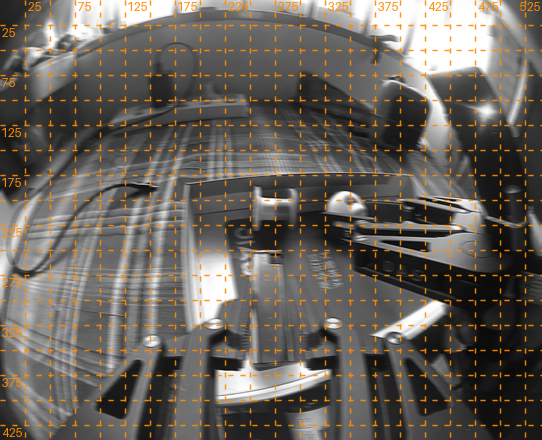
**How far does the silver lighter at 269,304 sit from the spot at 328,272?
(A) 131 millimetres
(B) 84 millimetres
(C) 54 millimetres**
C

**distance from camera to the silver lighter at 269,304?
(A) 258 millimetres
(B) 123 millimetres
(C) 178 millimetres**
B

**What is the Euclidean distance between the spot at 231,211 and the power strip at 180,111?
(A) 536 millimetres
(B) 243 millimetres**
B

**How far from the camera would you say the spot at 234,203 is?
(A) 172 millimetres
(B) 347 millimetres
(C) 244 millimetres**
A

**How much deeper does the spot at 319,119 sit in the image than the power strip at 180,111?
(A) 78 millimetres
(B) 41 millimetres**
A

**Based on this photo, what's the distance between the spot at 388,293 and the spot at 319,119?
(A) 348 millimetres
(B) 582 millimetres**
A

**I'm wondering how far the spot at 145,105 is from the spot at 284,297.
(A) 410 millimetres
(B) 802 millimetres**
A

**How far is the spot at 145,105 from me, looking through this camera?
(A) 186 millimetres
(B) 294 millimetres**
B

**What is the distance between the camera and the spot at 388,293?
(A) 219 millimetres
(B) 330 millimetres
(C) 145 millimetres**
C

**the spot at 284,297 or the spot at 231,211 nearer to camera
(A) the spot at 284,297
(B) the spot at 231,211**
A

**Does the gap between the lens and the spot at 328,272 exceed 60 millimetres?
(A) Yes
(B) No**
A

